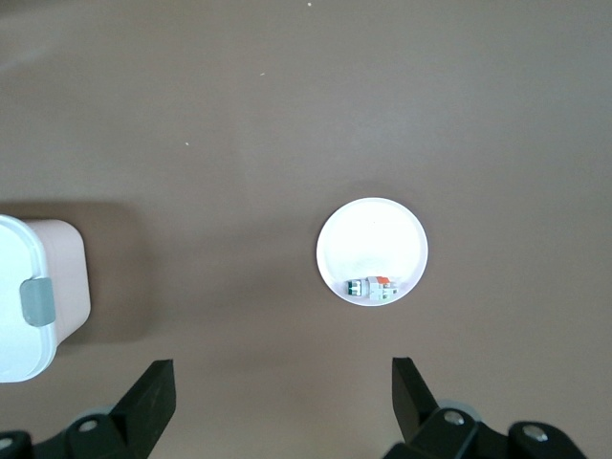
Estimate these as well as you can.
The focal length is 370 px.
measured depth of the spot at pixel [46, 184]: 63 cm
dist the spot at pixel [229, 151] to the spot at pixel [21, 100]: 35 cm
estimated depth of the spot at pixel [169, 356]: 67 cm
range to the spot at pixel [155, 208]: 63 cm
